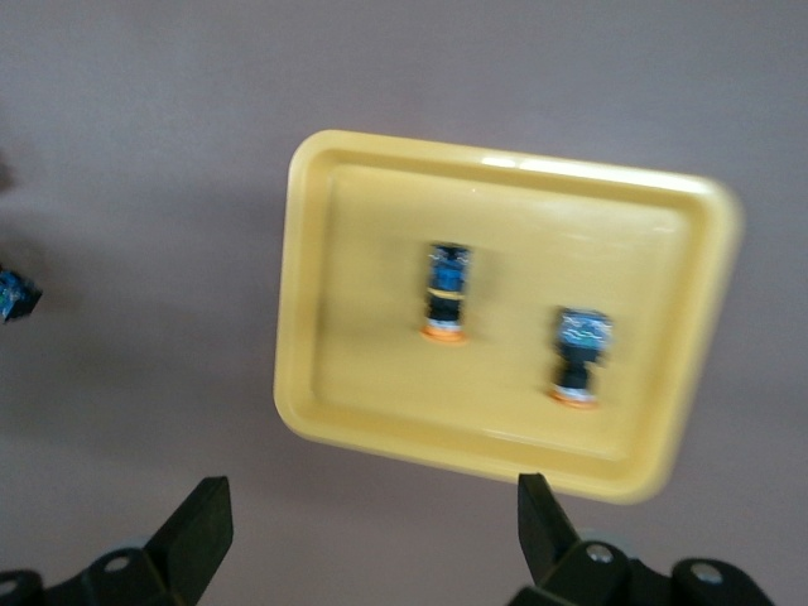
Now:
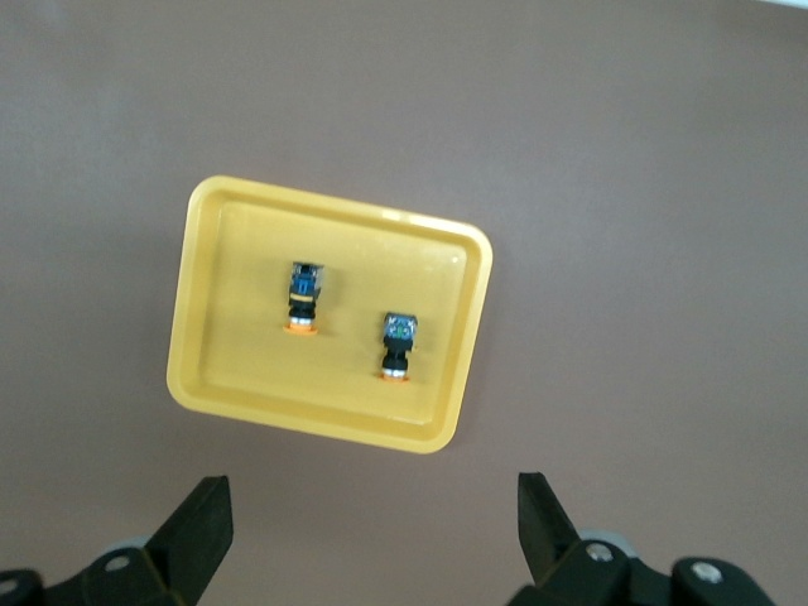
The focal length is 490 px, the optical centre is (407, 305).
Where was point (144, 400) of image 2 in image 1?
[248, 421]
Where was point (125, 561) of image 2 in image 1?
on the gripper
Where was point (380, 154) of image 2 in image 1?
[552, 80]
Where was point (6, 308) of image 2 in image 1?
[90, 313]
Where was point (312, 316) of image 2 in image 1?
[458, 317]
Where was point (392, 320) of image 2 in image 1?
[568, 319]
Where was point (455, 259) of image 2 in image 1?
[662, 229]
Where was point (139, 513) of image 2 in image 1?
[251, 548]
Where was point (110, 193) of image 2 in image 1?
[192, 165]
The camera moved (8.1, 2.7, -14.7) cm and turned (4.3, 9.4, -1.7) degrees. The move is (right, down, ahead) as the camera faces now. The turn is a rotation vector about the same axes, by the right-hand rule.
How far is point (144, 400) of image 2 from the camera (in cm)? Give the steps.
Same point in image 1: (248, 421)
Lens distortion: small
With the camera's turn undone = (248, 421) rotated by (-4.3, -9.4, 1.7) degrees = (144, 464)
Shift in y = 464 − 400 = 64 px
Pixels from centre = 464 − 305 = 159 px
Depth = (focal length × move down − pixels from centre × move ahead) ÷ shift = (490 × 2.7 − 159 × (-14.7)) ÷ 64 = (1323 − (-2337.3)) ÷ 64 = 3660.3 ÷ 64 = 57.2 cm
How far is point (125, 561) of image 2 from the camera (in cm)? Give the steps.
Same point in image 1: it moves with the camera, so can't triangulate
Estimated depth ≈ 10.4 cm
